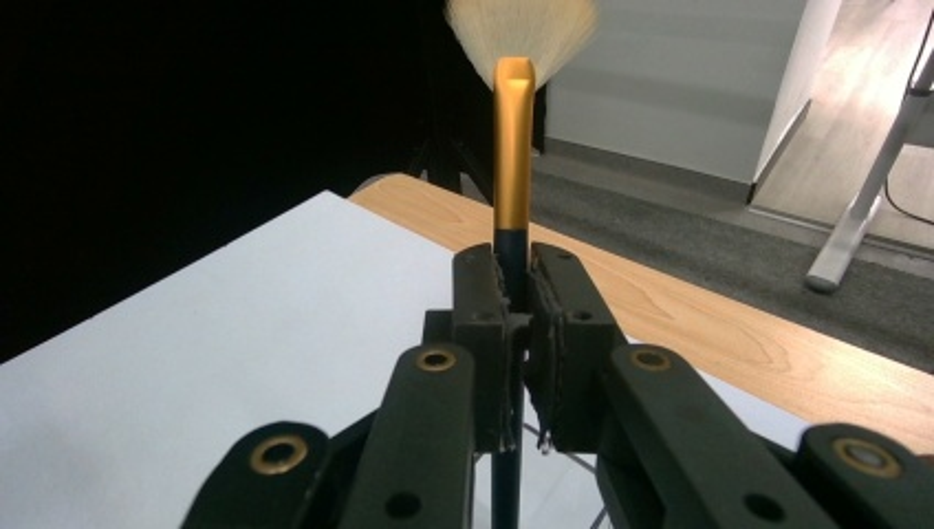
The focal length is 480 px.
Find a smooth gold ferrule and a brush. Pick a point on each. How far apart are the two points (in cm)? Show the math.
Smooth gold ferrule: pixel (514, 76), depth ≈ 8.9 cm
Brush: pixel (520, 36), depth ≈ 9.0 cm
Offset in the image plane ≈ 0.8 cm
Depth offset = 9.0 − 8.9 = 0.1 cm
Total distance = √(offset in the image plane² + depth offset²) = √(0.8² + 0.1²) = 0.8 cm
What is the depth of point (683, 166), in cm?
158.7
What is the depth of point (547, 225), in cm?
155.3
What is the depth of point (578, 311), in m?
0.08
